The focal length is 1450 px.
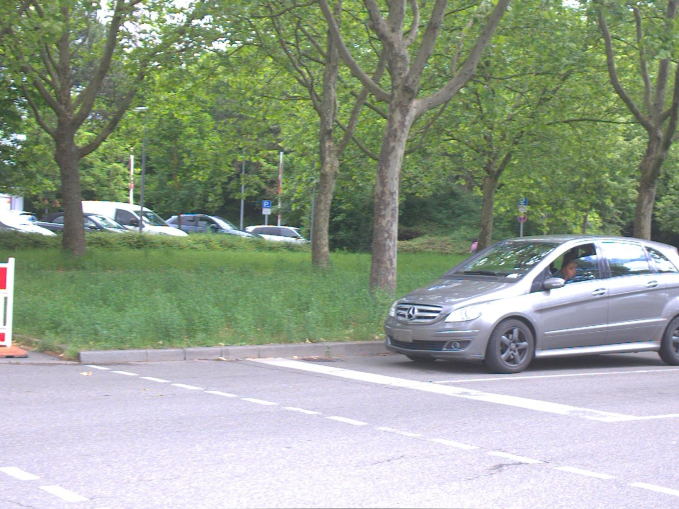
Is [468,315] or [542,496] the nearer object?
[542,496]

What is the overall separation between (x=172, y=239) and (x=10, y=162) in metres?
7.68

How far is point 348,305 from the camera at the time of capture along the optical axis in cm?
1969

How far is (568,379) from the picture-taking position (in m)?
15.9

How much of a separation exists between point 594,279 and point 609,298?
42 centimetres

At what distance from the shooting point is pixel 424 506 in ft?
27.1

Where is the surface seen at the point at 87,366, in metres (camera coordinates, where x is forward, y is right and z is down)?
(15.96, -2.76, 1.22)

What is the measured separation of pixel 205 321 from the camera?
1789 centimetres

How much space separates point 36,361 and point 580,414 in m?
6.37

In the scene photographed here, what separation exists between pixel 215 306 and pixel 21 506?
32.7ft

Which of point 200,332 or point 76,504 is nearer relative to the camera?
point 76,504

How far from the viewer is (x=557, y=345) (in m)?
16.7

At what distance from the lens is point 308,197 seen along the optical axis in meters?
55.6

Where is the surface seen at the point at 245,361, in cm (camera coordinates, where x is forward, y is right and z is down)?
(1714, -111, 125)

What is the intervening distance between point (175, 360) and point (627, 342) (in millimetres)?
5373

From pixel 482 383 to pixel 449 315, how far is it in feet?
4.32

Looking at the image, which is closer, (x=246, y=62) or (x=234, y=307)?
(x=234, y=307)

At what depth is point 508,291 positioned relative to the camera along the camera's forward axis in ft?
54.0

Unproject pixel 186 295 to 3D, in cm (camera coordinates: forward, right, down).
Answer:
(1998, -210, 56)

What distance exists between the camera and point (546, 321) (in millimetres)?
16524

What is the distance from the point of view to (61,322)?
17710 mm

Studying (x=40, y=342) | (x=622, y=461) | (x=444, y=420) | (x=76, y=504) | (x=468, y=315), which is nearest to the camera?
(x=76, y=504)

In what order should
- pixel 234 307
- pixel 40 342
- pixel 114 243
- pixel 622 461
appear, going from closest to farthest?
1. pixel 622 461
2. pixel 40 342
3. pixel 234 307
4. pixel 114 243
